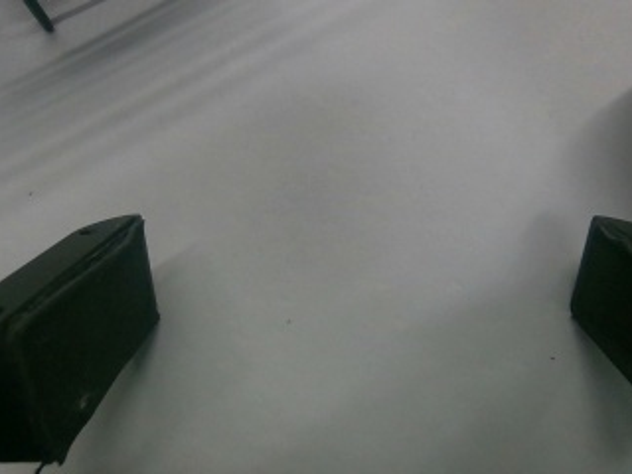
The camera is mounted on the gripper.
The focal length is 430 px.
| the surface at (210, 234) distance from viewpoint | 103 millimeters |
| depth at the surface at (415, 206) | 104 millimeters |
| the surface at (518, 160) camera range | 109 millimeters |
